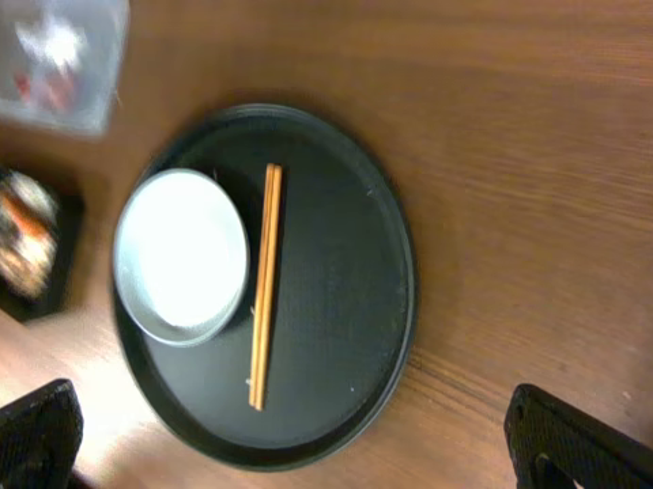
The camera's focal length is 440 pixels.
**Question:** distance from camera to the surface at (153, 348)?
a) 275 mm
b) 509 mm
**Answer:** b) 509 mm

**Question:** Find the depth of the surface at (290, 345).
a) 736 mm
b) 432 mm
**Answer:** b) 432 mm

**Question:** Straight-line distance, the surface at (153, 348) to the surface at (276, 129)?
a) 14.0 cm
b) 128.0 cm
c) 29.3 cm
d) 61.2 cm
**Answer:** c) 29.3 cm

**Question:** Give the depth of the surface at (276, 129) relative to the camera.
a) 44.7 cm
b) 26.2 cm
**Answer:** a) 44.7 cm

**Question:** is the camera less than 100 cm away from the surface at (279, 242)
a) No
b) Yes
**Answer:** b) Yes

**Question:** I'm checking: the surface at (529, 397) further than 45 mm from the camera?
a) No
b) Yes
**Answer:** b) Yes

